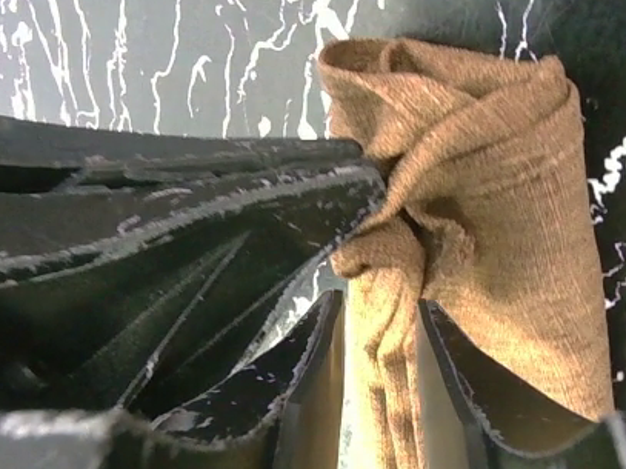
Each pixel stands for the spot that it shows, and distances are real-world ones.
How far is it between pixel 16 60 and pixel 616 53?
0.32 meters

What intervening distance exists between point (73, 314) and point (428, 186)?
0.251 ft

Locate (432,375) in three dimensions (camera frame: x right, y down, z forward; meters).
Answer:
(0.019, 0.022, 0.091)

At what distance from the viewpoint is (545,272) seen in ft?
0.44

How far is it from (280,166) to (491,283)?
0.06m

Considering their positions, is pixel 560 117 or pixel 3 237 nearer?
pixel 3 237

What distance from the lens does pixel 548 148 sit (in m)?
0.12

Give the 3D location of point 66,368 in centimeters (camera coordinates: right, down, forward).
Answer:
(-4.5, 2.5, 11.6)

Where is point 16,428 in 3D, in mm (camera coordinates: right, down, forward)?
(-17, 11, 36)

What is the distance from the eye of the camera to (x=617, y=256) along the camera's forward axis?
0.14 meters

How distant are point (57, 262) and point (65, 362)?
0.03m

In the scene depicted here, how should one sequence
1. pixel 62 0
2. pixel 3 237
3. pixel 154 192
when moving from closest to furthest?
pixel 3 237 → pixel 154 192 → pixel 62 0

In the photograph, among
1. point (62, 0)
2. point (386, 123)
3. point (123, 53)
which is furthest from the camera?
point (62, 0)

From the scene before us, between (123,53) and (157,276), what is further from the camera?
(123,53)

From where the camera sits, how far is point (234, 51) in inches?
8.68

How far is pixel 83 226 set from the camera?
0.320 ft

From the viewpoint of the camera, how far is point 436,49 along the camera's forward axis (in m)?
0.15

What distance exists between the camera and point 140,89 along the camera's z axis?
269 mm

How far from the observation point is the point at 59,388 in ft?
0.37

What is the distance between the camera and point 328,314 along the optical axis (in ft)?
0.41

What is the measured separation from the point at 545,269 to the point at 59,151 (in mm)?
103

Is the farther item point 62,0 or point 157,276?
point 62,0
